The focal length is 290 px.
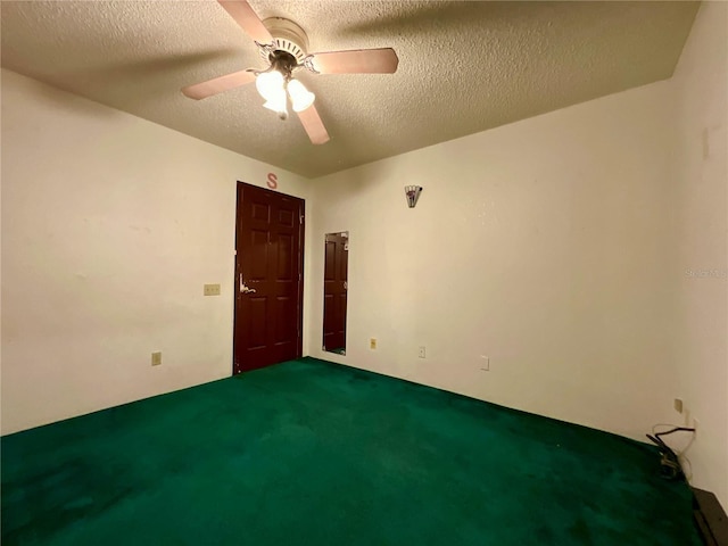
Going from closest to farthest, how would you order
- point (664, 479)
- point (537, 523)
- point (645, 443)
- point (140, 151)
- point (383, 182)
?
point (537, 523) < point (664, 479) < point (645, 443) < point (140, 151) < point (383, 182)

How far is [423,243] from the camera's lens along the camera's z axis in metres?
3.00

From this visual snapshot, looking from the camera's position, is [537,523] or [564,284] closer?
[537,523]

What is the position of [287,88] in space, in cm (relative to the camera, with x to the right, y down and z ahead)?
(-44, -107, 165)

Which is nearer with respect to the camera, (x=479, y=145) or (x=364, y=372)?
(x=479, y=145)

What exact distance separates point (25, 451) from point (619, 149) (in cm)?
442

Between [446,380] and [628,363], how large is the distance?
1.39m

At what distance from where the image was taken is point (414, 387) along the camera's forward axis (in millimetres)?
2920

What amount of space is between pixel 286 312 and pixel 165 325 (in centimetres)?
136

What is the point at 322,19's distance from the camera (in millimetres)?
1523

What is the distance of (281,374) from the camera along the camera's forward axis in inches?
127

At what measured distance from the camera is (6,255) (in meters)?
1.95

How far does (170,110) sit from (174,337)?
2025 mm

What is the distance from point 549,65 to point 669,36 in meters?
0.56

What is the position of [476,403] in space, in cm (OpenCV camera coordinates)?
(100, 117, 255)

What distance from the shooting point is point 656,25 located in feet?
4.96

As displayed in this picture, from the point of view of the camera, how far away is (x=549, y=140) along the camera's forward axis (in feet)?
7.61

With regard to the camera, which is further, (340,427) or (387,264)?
(387,264)

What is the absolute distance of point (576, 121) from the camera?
7.23 feet

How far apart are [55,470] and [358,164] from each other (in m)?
3.52

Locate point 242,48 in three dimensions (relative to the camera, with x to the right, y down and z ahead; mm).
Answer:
(-734, -1360, 1727)

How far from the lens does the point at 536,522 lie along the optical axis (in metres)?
1.32

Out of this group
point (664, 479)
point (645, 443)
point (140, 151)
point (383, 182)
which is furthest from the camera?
point (383, 182)
